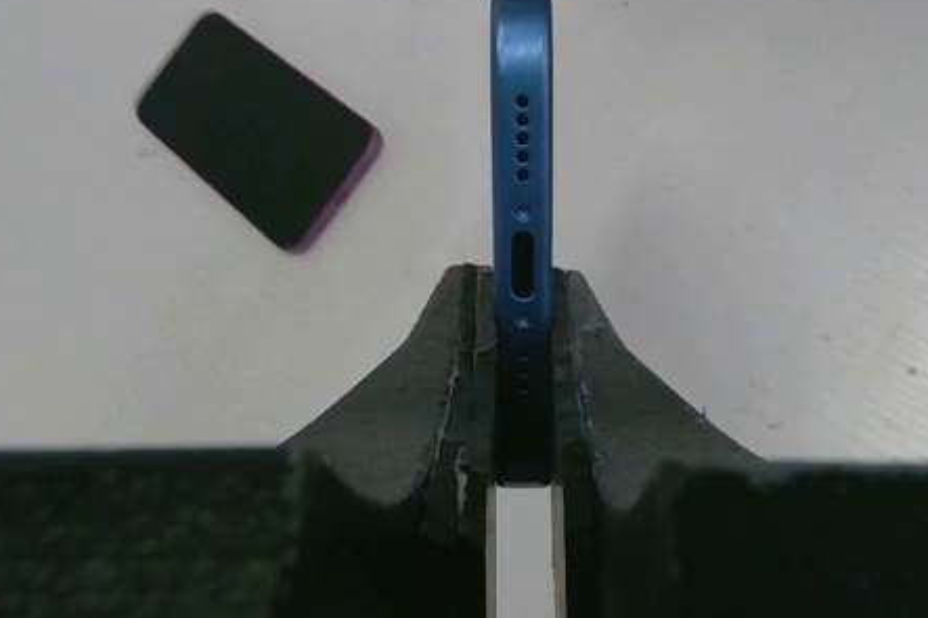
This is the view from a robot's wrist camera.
Would a person facing the camera need to reach to their left to get the dark purple-edged phone at pixel (258, 130)?
Answer: no
If my eyes are on the bare blue phone at pixel (522, 107) and I'm where the camera is, should I glance right or left to spot the dark purple-edged phone at pixel (258, 130)?
Answer: left
Does the bare blue phone at pixel (522, 107) miss out on being the less distant of it and the dark purple-edged phone at pixel (258, 130) from the lens?
Answer: no
